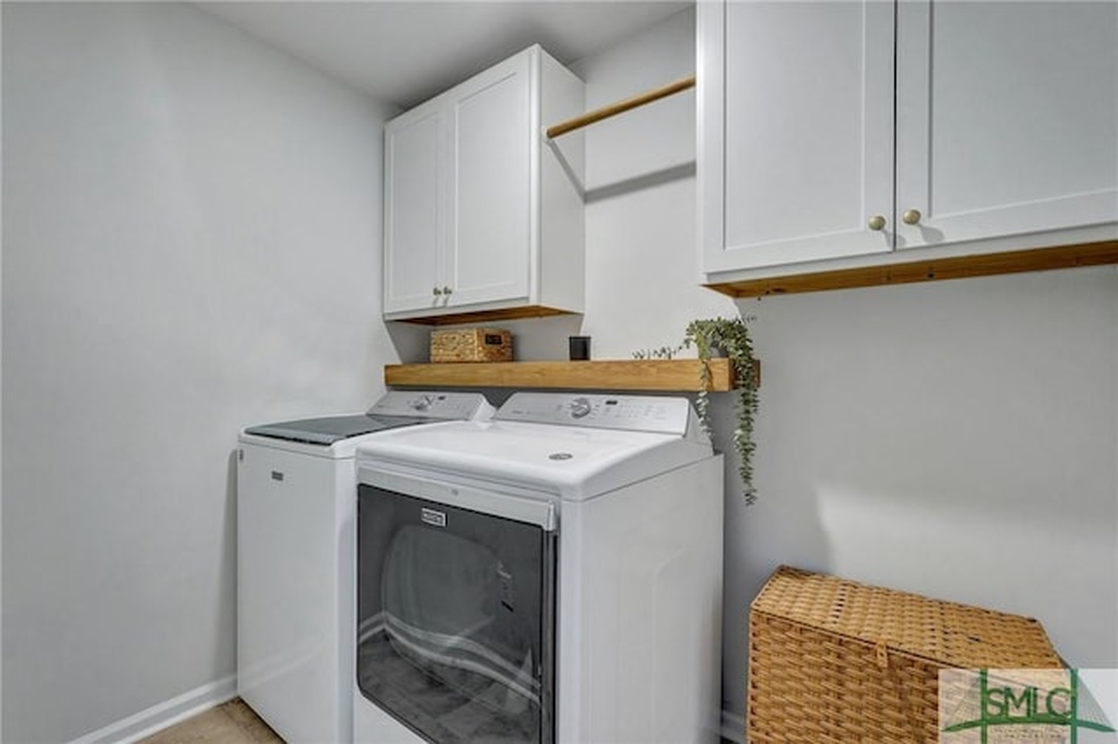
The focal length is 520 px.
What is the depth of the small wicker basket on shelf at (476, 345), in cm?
226.6
